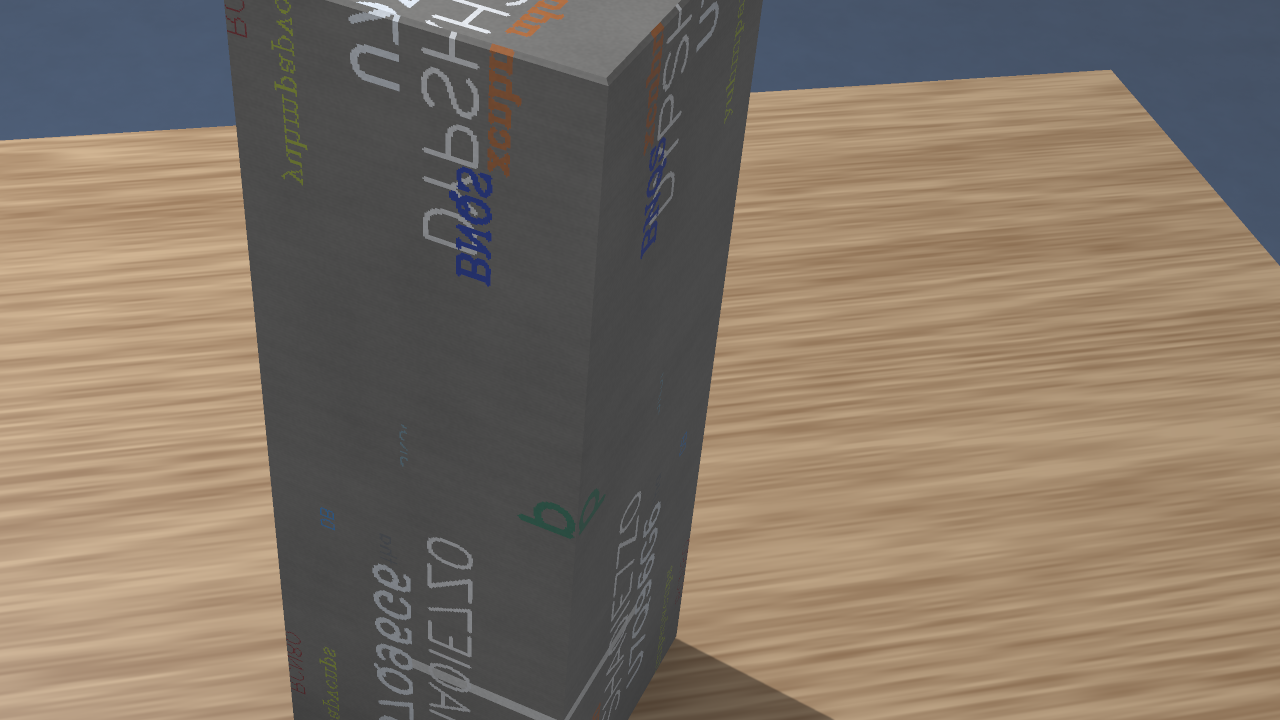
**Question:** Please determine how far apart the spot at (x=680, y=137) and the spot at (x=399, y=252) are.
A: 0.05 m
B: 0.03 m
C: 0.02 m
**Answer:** A

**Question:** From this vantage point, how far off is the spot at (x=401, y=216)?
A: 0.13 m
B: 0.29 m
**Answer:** B

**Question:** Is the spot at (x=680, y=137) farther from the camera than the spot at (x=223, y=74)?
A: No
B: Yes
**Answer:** A

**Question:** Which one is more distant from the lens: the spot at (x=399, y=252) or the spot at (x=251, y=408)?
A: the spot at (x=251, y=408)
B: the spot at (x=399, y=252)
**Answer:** A

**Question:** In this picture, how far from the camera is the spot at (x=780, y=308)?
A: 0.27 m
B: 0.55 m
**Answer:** B

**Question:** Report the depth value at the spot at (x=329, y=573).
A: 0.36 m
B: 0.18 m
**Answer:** A

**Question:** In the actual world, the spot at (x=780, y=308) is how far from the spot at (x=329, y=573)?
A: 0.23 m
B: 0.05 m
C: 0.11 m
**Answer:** A

